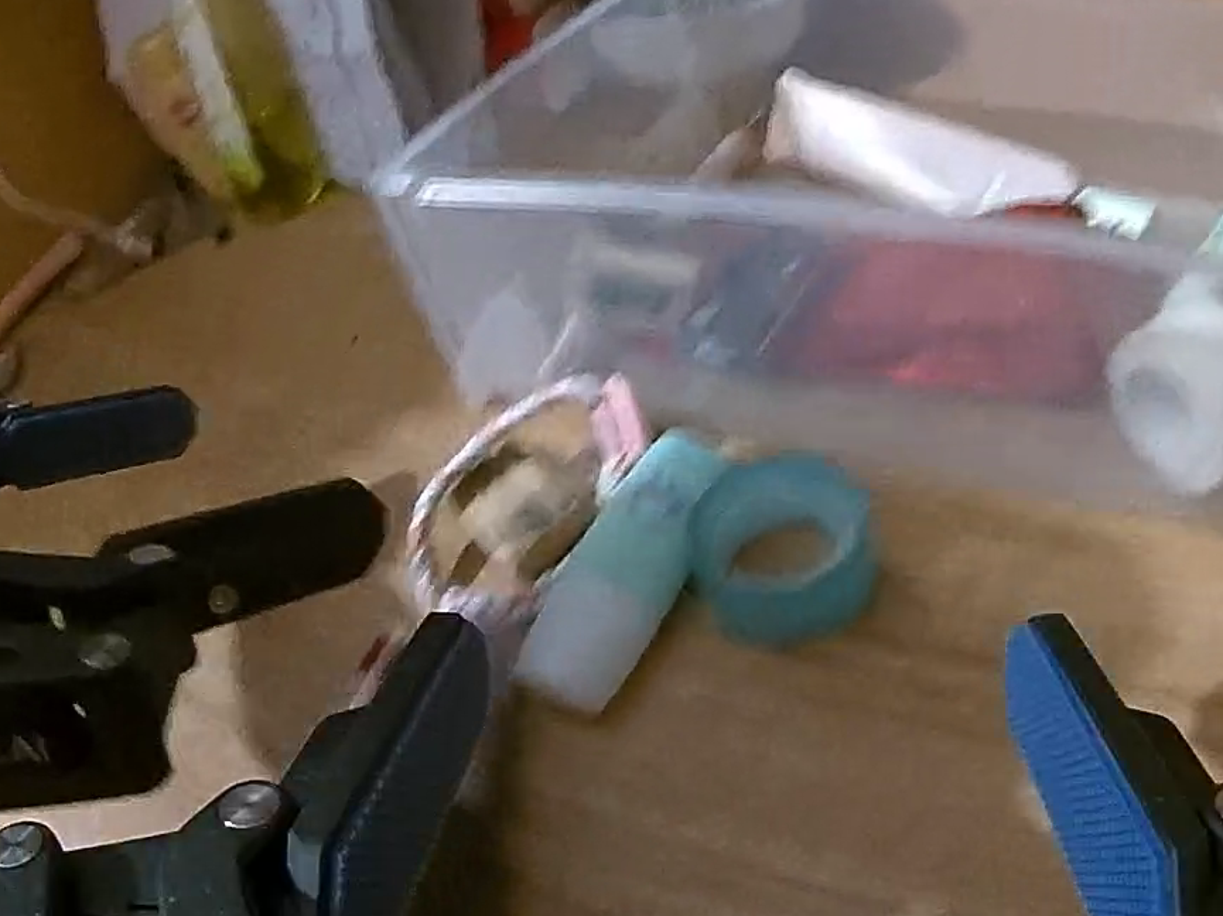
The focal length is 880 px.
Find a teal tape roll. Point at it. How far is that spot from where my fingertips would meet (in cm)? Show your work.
Where the fingertips would meet: pixel (747, 651), depth ≈ 12.9 cm
Teal tape roll: pixel (792, 488), depth ≈ 18.8 cm
Forward = object depth - fingertip depth = 18.8 - 12.9 = 5.9 cm
Right of the fingertips ≈ 1.0 cm
Down from the fingertips ≈ -2.0 cm
Total distance = √(forward² + right² + down²) = √(5.9² + 1.0² + (-2.0)²) = 6.3 cm
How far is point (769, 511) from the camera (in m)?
0.19
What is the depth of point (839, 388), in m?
0.19
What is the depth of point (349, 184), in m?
0.37
